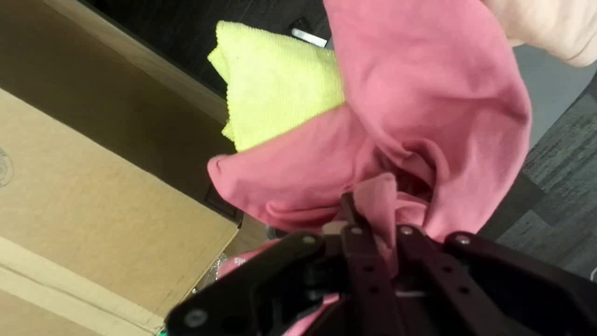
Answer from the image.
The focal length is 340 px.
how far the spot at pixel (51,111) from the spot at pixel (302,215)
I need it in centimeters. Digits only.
26.2
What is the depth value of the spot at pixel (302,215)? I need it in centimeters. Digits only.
19.6
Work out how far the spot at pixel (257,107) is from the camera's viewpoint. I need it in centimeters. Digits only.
20.8
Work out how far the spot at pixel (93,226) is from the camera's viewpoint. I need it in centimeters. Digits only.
34.8
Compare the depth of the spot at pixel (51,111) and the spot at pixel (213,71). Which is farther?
spot at pixel (213,71)
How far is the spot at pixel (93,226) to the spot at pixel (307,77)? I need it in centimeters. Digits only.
28.3
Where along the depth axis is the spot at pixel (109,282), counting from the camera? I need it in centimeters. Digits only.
37.7
